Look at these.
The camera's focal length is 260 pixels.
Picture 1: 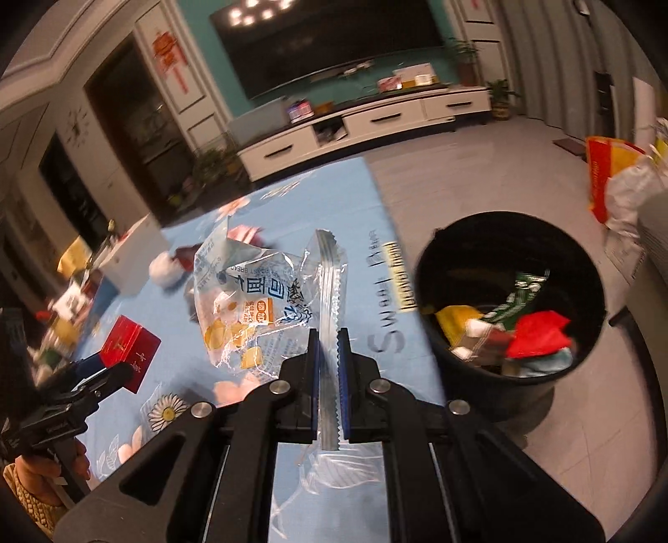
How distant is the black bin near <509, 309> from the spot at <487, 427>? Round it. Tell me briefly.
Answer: Best guess: 12 in.
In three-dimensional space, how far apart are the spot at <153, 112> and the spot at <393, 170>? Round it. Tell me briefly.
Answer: 120 in
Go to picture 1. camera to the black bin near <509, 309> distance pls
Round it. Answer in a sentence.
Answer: The camera is 11 in from the black bin near <509, 309>.
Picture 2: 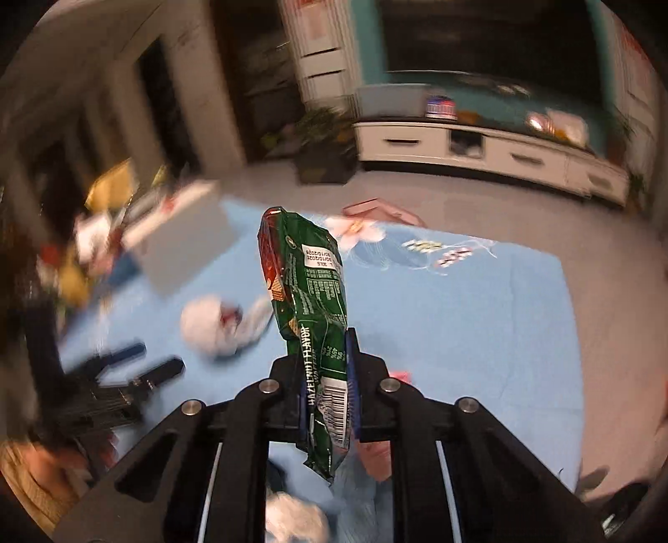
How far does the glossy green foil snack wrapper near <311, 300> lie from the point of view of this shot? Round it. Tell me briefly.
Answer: About 5 in from the camera.
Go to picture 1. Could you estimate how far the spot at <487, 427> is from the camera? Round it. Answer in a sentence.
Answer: The camera is 2 in from the spot at <487, 427>.
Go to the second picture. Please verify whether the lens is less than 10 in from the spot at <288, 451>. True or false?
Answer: True
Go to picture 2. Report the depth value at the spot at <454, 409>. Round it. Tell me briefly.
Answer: 3 in, roughly.
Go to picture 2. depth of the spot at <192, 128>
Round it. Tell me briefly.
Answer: About 98 in from the camera.
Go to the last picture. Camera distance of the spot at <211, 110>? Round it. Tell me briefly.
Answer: 88 in from the camera.
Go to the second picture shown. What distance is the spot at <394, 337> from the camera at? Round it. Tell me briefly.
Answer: 10 in or so.
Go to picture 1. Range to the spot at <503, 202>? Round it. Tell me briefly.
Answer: Somewhere near 36 in.
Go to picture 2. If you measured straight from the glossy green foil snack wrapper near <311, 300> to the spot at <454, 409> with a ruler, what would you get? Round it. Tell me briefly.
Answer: Just about 3 in.
